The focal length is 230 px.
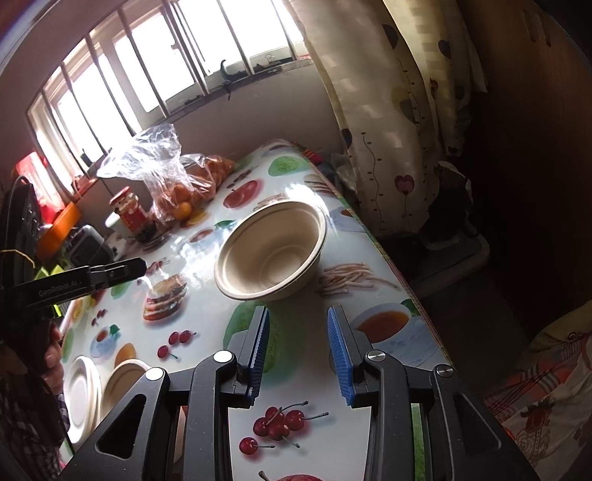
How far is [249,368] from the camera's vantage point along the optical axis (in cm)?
7.2

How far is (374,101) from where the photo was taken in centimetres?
35.6

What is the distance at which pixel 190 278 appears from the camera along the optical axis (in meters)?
0.324

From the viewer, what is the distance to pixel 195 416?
46mm

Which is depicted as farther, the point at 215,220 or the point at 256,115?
the point at 256,115

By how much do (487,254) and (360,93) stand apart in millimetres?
577

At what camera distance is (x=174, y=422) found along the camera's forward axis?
0.053 metres

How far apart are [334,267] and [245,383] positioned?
186mm

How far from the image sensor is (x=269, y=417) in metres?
0.154

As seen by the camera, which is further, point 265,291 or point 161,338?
point 161,338

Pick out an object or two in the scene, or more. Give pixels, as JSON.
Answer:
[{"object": "dark appliance", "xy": [85, 244]}]

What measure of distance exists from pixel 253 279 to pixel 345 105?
370 mm

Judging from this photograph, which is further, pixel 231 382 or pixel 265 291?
pixel 265 291

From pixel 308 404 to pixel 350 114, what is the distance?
467mm

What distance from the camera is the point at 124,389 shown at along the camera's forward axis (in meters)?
0.168

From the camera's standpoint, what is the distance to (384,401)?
0.172 feet

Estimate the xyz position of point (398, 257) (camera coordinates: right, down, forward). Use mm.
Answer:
(289, 45, 607)

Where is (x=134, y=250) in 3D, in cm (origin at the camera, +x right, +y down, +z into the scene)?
(-40.4, 1.9, 47.5)
